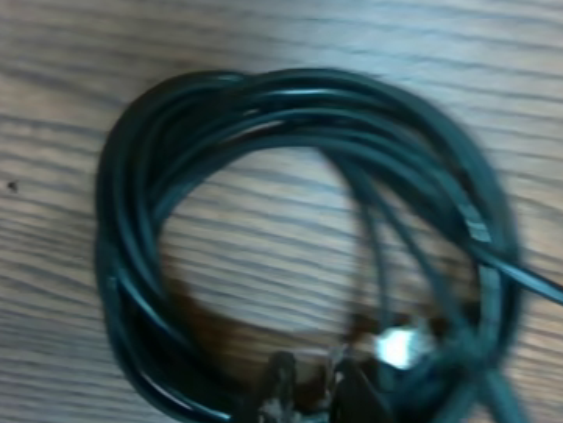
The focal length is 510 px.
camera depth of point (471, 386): 16 centimeters
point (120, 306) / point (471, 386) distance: 11 centimeters
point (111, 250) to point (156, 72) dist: 5 centimeters
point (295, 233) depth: 15 centimeters
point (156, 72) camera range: 14 centimeters
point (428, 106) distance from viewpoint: 15 centimeters
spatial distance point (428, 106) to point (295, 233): 6 centimeters
